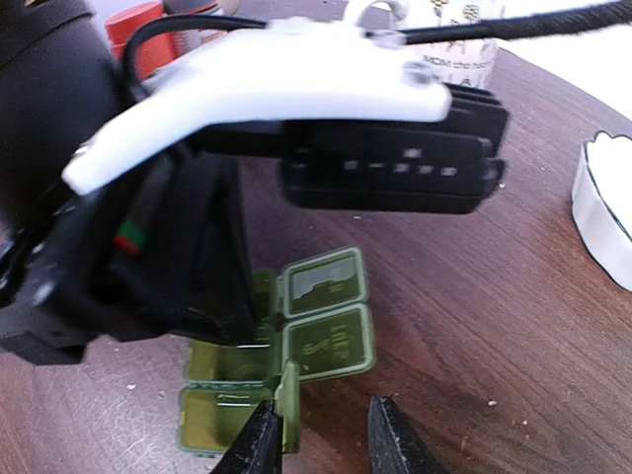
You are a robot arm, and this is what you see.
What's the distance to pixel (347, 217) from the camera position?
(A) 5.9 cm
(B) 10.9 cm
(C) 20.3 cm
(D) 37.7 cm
C

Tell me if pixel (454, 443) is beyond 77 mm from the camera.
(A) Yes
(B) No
A

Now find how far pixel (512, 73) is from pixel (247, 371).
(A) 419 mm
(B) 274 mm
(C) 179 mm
A

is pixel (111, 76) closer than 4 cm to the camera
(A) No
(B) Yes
A

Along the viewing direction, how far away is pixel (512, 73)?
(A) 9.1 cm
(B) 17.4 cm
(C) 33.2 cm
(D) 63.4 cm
C

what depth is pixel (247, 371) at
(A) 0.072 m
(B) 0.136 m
B

